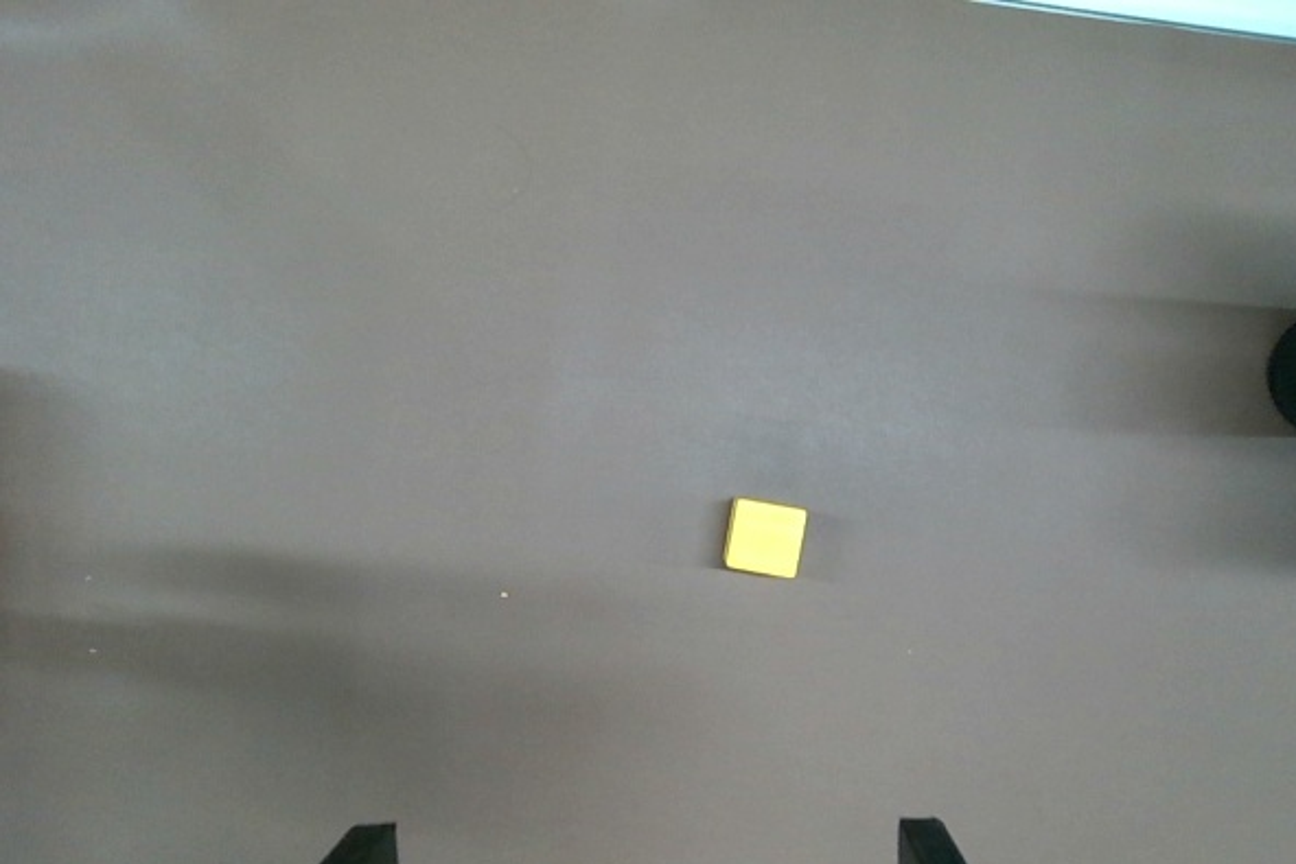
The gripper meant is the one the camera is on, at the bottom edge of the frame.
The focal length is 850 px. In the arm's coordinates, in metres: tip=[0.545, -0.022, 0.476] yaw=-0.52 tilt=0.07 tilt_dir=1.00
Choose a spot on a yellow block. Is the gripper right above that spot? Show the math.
Yellow block: at (767, 530)
Where the gripper would land: (684, 576)
Error right in the image: about 0.060 m
Error up in the image: about 0.037 m
Image right, in the arm's axes = (cos(yaw), sin(yaw)) = (cos(-0.52), sin(-0.52)) = (0.868, -0.497)
Image up, in the arm's axes = (-sin(yaw), cos(yaw)) = (0.497, 0.868)
Move = error right * image right + error up * image up = 0.060 * (0.868, -0.497) + 0.037 * (0.497, 0.868) = (0.070, 0.002) m
Goal = tip + move = (0.545, -0.022) + (0.070, 0.002) = (0.615, -0.020) m
Distance to move = sqrt(0.070^2 + 0.002^2) = 0.070 m
Lined up (within 0.02 m)? 0.070 >= 0.02, so no
